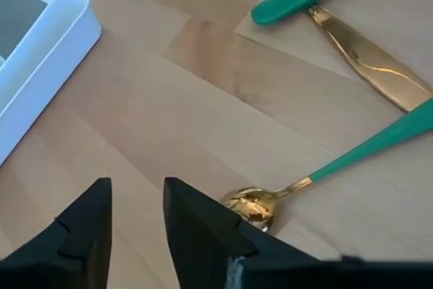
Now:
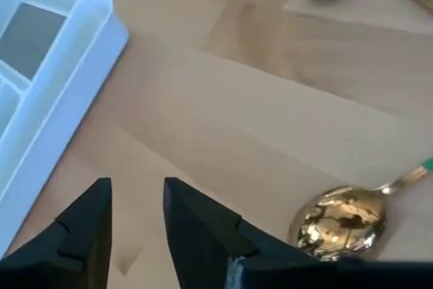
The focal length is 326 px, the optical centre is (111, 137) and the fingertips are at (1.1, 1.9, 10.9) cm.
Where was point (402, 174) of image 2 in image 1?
[293, 181]
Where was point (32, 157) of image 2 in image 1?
out of view
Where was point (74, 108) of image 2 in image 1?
[42, 92]
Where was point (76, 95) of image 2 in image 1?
[46, 80]
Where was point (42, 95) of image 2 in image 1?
[14, 75]
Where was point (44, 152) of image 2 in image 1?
[9, 127]
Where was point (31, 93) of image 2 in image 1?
[4, 72]
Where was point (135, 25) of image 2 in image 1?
[108, 23]
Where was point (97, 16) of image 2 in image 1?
[74, 9]
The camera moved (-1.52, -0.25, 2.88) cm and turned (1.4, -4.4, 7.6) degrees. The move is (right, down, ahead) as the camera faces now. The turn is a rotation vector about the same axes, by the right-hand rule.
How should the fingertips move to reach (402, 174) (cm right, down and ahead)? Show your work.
In image 1: (293, 181)
Lens distortion: small
Without the rotation = (293, 181) rotated by (-1.4, 4.4, -7.6) degrees = (333, 164)
Shift in x = 333 − 402 = -69 px
Pixels from centre = 333 − 111 = 222 px
Depth = (focal length × move right − pixels from centre × move ahead) / shift = (326 × (-1.52) − 222 × 2.88) / (-69) = (-495.52 − 639.36) / (-69) = -1134.88 / (-69) = 16.4 cm
Right of the camera ≈ 14.8 cm
Down from the camera ≈ 1.9 cm
Offset = (right, down, depth) − fingertips = (14.8, 1.9, 16.4) − (1.1, 1.9, 10.9) = (13.7, 0.0, 5.5) cm
Is that point where the fingertips would close? no
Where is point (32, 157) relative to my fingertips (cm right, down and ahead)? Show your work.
In image 1: out of view, so can't triangulate
Depth ≈ 32.2 cm
Right of the camera = (x − centre x) × depth / focal length = (32 − 111) × 32.2 / 326 = -7.8 cm
Down from the camera = (y − centre y) × depth / focal length = (157 − 137) × 32.2 / 326 = 2.0 cm
Offset = (right, down, depth) − fingertips = (-7.8, 2.0, 32.2) − (1.1, 1.9, 10.9) = (-8.9, 0.1, 21.3) cm
Is that point where the fingertips would close? no
